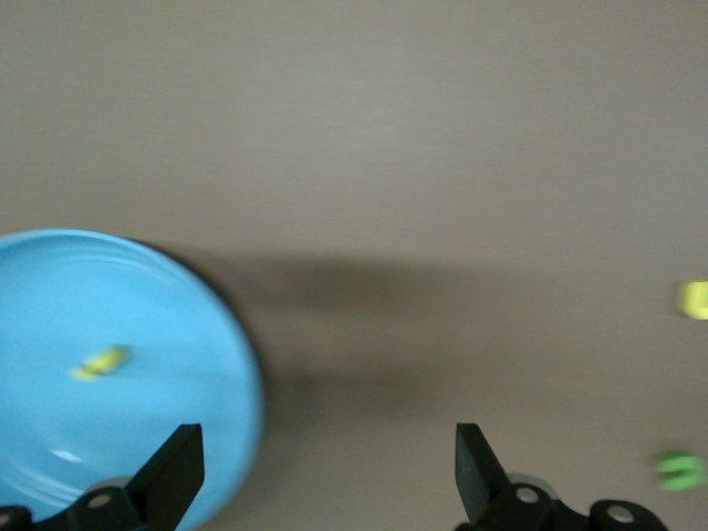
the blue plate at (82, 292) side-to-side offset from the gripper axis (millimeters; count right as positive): -151
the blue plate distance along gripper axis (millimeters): 88
